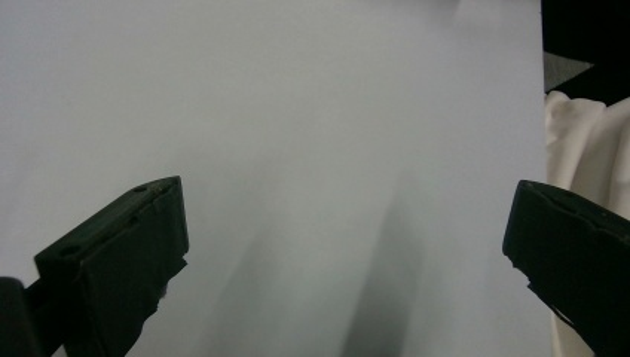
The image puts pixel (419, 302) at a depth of 0.13 m.
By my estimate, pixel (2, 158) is 0.13 m from the camera.
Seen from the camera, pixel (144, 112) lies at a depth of 0.16 m.
